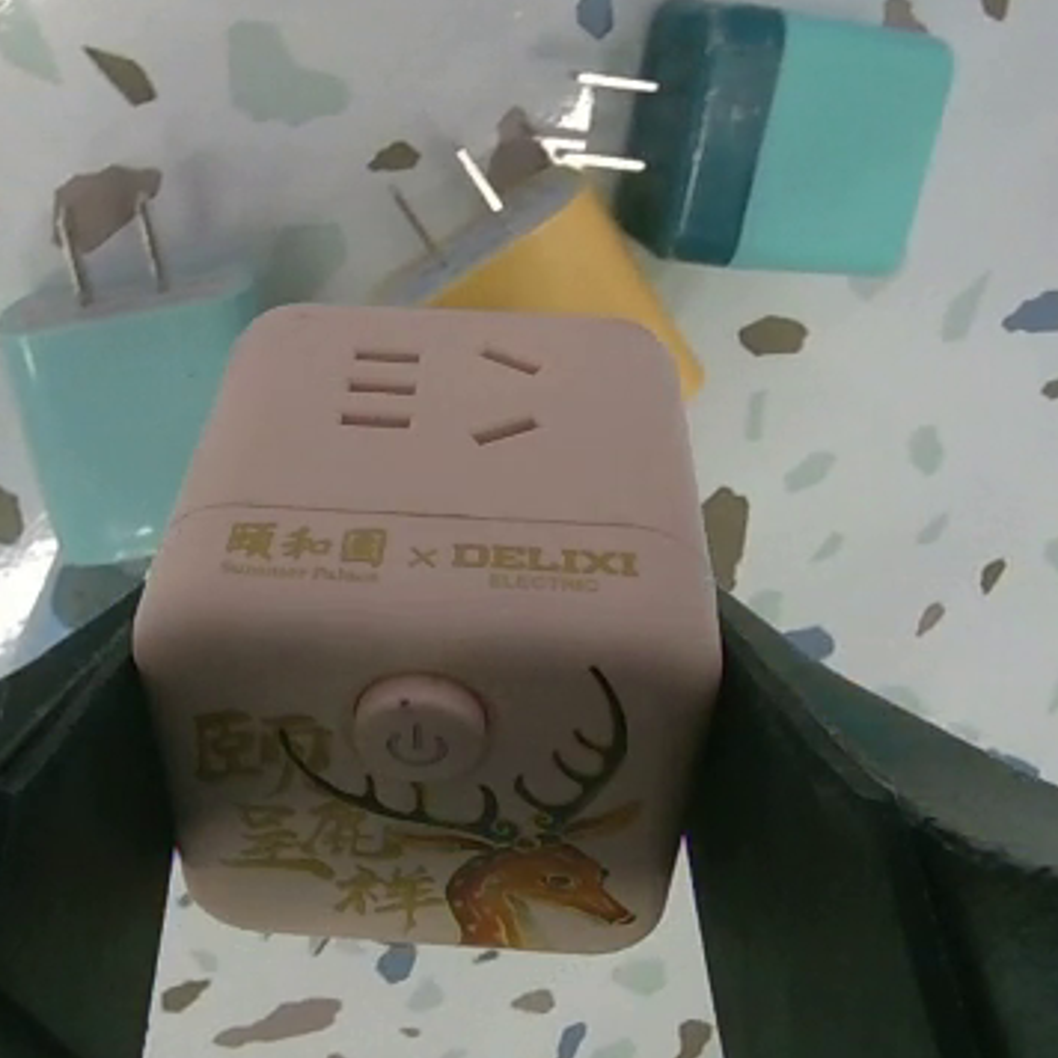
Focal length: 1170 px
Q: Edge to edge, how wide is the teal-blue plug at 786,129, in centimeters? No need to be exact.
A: about 5 cm
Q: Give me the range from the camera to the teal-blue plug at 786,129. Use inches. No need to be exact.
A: about 7 in
